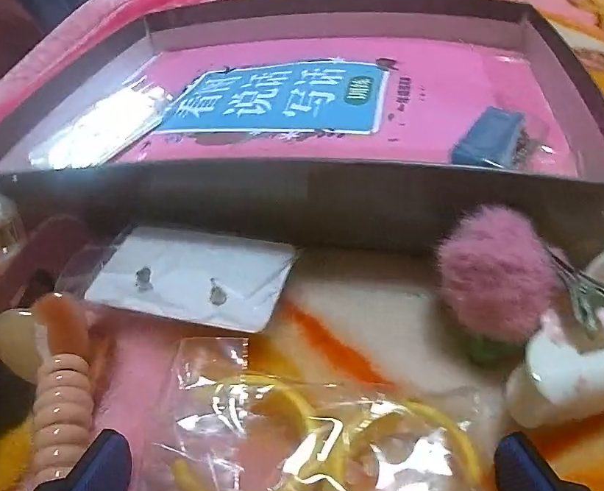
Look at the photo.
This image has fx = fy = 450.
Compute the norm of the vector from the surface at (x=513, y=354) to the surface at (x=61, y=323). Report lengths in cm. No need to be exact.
13 centimeters
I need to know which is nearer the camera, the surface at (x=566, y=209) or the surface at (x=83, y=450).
The surface at (x=83, y=450)
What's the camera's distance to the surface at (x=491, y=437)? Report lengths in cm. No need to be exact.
10 centimeters
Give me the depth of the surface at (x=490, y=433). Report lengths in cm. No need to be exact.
10 centimeters
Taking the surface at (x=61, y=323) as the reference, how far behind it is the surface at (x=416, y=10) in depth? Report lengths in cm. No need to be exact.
16 centimeters
